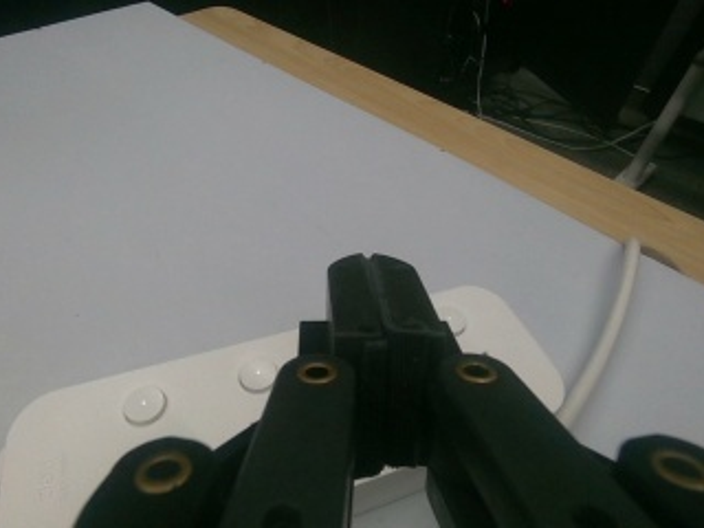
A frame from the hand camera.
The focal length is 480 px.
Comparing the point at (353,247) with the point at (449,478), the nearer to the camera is the point at (449,478).
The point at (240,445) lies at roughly 2.6in from the camera.
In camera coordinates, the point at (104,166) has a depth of 12.3in.
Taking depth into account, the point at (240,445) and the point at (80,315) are 7.8in apart.
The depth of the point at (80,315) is 8.9in.
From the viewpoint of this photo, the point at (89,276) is 9.6in away.
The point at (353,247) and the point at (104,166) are 7.1in apart.
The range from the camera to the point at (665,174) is 67.0in.
